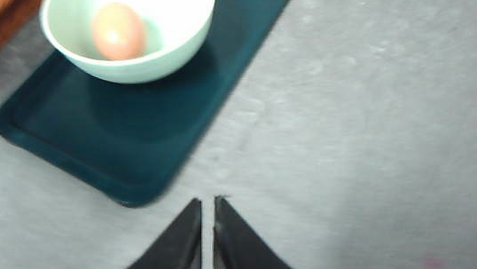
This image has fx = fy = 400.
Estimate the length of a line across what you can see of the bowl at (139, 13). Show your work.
Physical span ≈ 12.5 cm
Edges: (40, 13), (212, 13)
Span in the image = 212 − 40 = 172 px
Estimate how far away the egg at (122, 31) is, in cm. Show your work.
Physical span ≈ 4.0 cm
Edges: (92, 31), (144, 31)
Span in the image = 144 − 92 = 52 px
Distance = focal length × physical span / span in the image = 400 × 4.0 / 52 = 30.8 cm
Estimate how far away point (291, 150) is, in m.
0.302
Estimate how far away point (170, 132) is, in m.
0.312
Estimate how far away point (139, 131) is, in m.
0.315
